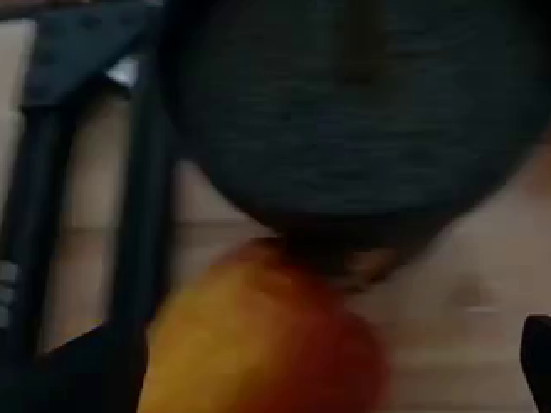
nearest fingertip candidate the black plant pot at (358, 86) vs the red-yellow apple: red-yellow apple
